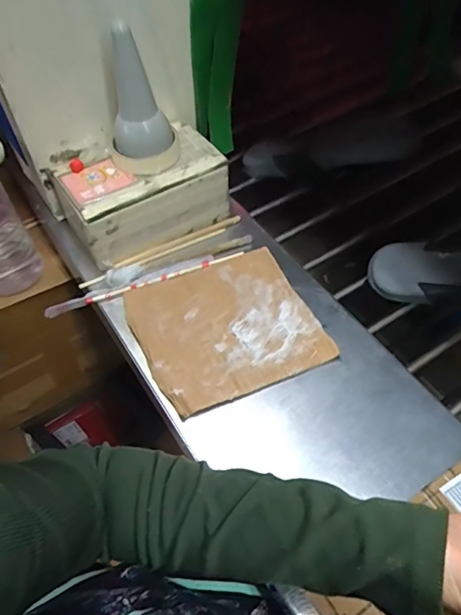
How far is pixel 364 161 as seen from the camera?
27.74 inches

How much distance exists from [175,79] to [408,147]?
35.0 centimetres

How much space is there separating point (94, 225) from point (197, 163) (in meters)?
0.15

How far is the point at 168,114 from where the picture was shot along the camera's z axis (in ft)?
2.04

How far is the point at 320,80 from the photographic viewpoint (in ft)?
2.69

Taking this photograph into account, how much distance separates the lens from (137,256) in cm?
60.9

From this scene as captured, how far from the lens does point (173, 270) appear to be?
0.59 meters

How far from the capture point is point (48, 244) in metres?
0.83

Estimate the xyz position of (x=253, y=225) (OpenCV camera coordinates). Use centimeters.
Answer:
(3.1, -11.1, 64.9)

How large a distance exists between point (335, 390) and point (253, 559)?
243 mm

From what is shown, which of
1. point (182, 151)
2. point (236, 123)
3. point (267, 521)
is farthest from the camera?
point (236, 123)

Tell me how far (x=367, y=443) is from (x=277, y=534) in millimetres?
215

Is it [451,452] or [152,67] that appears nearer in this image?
[451,452]

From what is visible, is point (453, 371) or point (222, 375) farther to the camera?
point (453, 371)

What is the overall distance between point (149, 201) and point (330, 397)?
0.985 feet

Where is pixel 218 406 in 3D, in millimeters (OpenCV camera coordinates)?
(-12, 100, 486)

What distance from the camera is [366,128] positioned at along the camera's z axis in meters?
0.69

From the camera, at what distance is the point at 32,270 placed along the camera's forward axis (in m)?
0.70

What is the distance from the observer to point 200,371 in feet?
1.65

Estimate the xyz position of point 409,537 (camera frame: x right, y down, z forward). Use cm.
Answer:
(8.9, 11.4, 23.9)

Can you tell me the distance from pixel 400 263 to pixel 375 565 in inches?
17.26

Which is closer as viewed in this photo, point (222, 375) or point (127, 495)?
point (127, 495)

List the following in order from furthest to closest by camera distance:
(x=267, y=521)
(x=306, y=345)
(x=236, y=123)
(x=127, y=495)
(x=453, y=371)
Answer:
(x=453, y=371)
(x=236, y=123)
(x=306, y=345)
(x=127, y=495)
(x=267, y=521)
